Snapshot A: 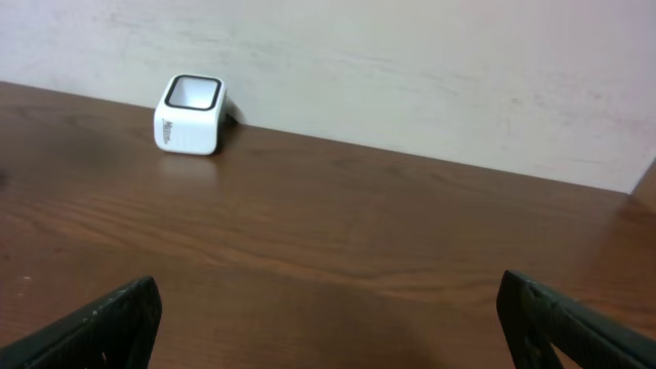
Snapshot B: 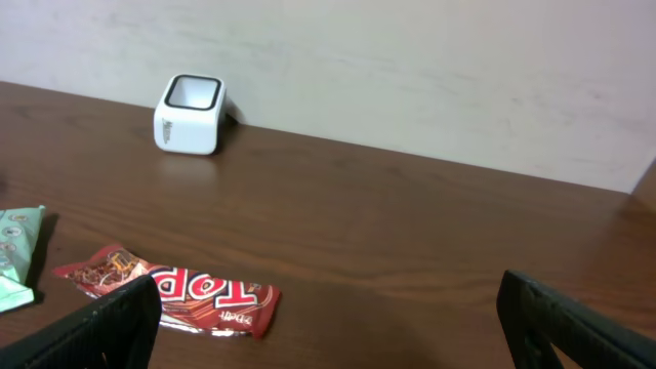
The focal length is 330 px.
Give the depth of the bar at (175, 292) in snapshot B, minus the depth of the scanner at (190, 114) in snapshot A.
-19.5 centimetres
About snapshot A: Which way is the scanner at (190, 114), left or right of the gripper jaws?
Left
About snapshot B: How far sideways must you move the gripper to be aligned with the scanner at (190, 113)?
Left by 18.8 centimetres
